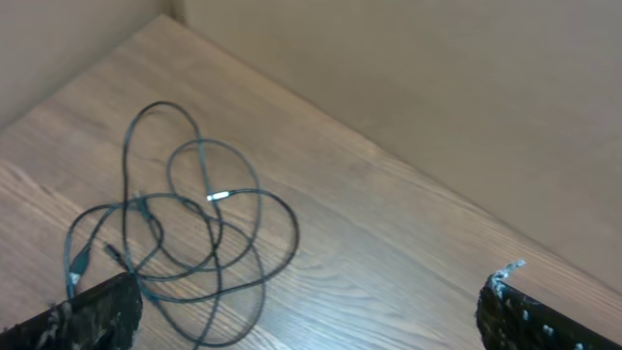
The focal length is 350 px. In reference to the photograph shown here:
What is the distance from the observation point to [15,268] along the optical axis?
0.441 meters

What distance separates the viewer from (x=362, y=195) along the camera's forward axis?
0.603 m

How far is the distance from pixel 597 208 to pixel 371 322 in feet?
1.273

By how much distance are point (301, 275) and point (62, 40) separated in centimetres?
52.0

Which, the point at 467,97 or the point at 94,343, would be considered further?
the point at 467,97

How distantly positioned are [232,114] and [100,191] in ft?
0.781

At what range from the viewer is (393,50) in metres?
0.498

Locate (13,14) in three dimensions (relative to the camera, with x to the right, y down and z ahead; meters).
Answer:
(-0.391, -0.211, 0.453)

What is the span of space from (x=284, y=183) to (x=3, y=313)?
0.395 m

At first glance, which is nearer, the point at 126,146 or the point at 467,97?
the point at 467,97

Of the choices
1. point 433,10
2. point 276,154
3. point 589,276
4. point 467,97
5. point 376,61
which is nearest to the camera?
point 433,10

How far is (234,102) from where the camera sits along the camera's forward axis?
0.624 metres

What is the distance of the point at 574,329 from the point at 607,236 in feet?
2.137

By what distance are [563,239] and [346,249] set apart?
393 mm

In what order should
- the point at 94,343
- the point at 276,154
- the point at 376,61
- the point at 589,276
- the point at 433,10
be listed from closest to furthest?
1. the point at 94,343
2. the point at 433,10
3. the point at 376,61
4. the point at 276,154
5. the point at 589,276

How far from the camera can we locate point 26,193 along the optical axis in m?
0.481

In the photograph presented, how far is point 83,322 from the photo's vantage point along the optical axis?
0.240 feet

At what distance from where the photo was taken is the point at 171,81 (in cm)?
61.4

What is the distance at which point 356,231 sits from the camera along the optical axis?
0.572 metres

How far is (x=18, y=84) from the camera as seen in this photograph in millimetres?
511

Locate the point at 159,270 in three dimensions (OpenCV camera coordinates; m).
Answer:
(-0.208, 0.131, 0.478)

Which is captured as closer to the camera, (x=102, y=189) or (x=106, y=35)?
(x=102, y=189)

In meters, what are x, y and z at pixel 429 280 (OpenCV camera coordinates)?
(0.194, 0.172, 0.565)
